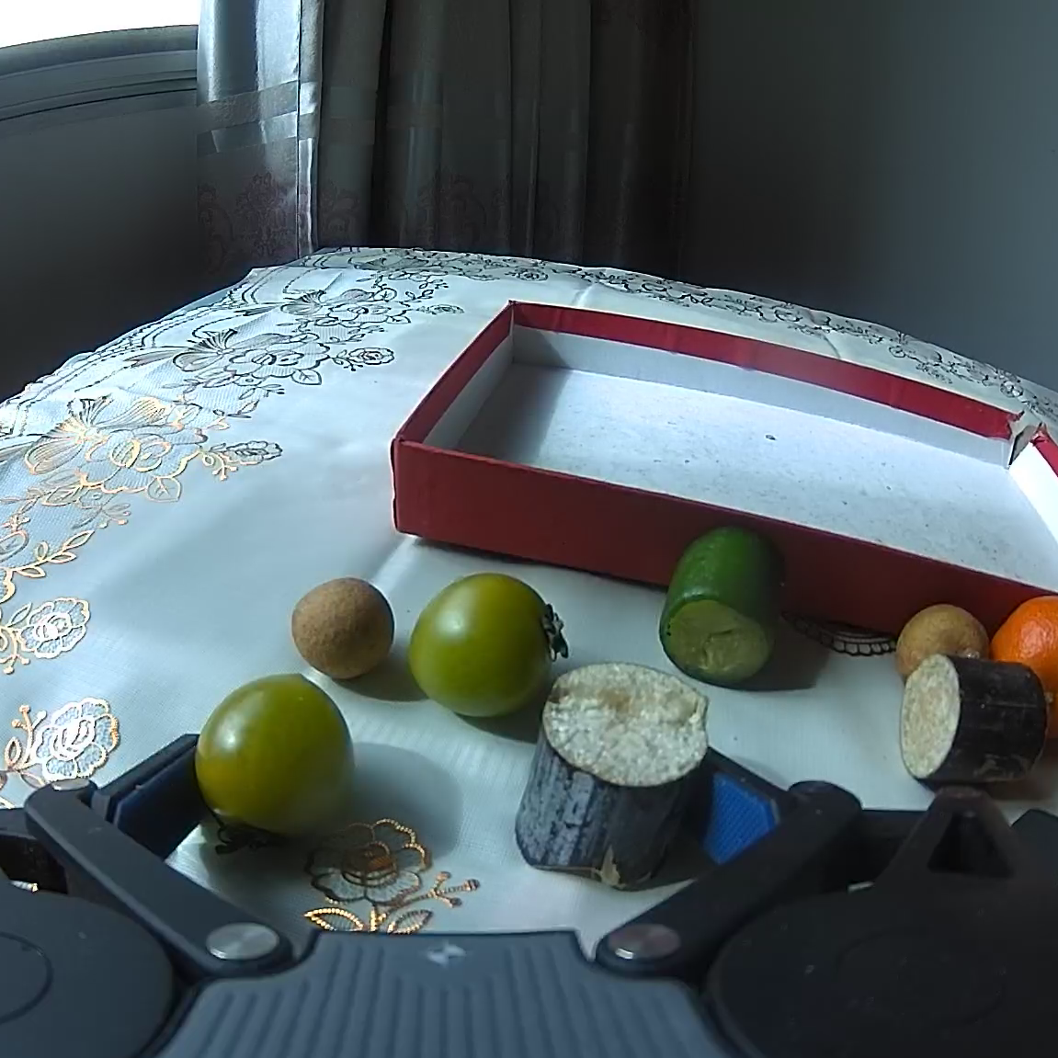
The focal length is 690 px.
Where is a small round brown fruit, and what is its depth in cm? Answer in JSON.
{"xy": [343, 621], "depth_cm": 16.5}
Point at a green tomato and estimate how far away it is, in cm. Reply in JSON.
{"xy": [271, 762], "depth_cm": 12.0}
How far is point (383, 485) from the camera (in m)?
0.252
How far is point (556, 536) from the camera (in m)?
0.202
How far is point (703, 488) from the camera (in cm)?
25.2
